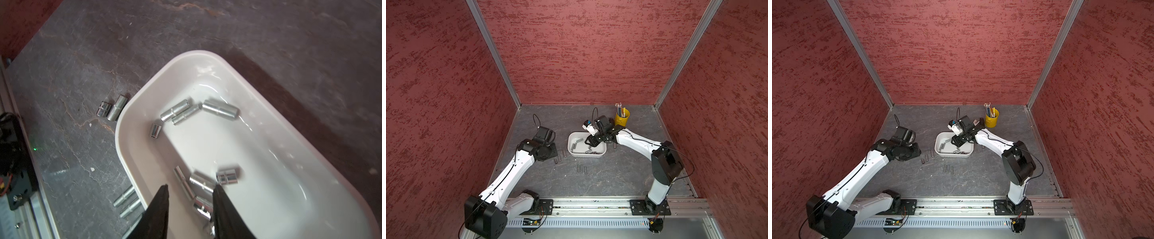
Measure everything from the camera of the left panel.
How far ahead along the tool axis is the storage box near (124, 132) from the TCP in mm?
92
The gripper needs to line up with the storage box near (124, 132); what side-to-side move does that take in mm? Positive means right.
-89
